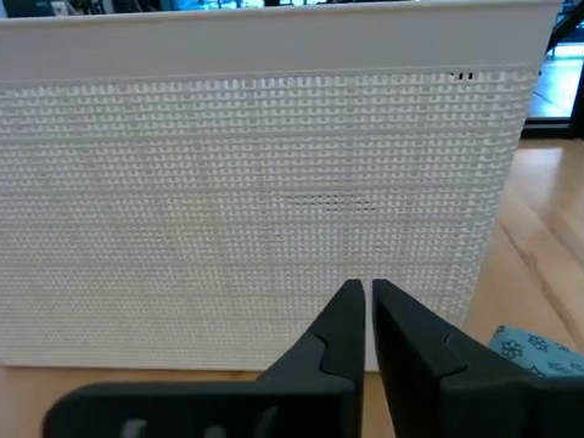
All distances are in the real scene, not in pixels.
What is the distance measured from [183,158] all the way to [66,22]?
2.59 inches

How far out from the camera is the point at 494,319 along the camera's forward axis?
0.300 meters

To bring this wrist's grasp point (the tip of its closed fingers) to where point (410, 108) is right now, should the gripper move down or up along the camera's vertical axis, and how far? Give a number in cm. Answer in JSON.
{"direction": "up", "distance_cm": 6.6}

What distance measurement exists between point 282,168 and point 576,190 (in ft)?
1.634

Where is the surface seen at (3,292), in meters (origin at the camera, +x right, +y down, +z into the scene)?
(-0.171, 0.044, 0.247)

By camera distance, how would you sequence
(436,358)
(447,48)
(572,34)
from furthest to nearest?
(572,34), (447,48), (436,358)

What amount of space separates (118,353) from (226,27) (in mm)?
217

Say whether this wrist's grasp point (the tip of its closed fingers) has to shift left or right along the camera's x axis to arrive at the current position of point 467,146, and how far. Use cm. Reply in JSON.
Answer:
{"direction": "right", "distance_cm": 5.6}

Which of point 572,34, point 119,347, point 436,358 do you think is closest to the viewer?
point 436,358

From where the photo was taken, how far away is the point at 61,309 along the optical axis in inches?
9.82

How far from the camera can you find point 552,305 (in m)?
0.306

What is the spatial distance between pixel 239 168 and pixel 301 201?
0.106ft

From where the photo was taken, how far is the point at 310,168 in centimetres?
17.8

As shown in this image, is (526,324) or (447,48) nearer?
(447,48)

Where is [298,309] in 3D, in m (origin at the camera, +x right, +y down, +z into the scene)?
(0.004, 0.052, 0.225)

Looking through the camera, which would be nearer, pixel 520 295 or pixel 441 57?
pixel 441 57

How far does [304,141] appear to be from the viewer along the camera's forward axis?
0.565ft

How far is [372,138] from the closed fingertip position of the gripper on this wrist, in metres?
0.082

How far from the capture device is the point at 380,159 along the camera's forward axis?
0.565 feet

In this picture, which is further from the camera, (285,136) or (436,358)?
(285,136)

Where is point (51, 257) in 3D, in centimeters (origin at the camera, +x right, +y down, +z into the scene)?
(-13.1, 2.1, 22.7)

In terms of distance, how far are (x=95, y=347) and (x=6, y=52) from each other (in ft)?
0.590

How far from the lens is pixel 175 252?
0.214m

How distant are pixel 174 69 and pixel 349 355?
0.140 meters

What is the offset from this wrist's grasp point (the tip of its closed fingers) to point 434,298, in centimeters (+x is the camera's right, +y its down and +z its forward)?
(5.8, 2.3, 10.1)

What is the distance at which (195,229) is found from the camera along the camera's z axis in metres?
0.204

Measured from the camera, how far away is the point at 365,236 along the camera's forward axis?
0.194 m
